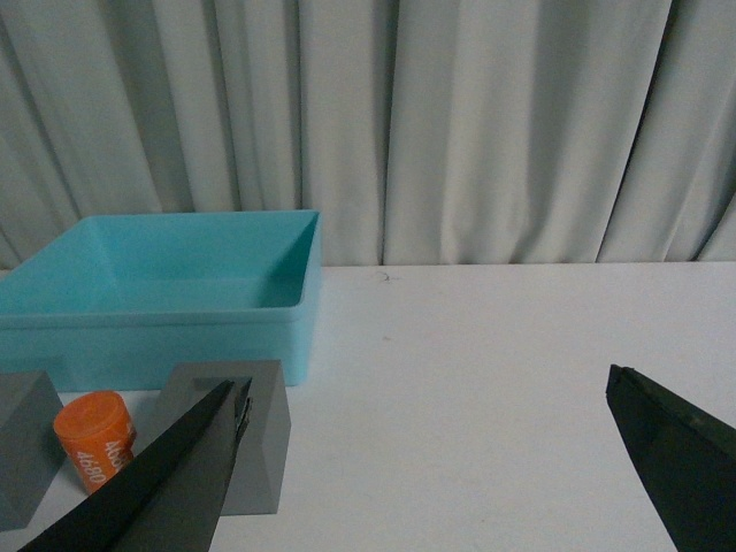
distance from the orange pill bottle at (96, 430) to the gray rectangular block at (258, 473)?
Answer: 12.1 centimeters.
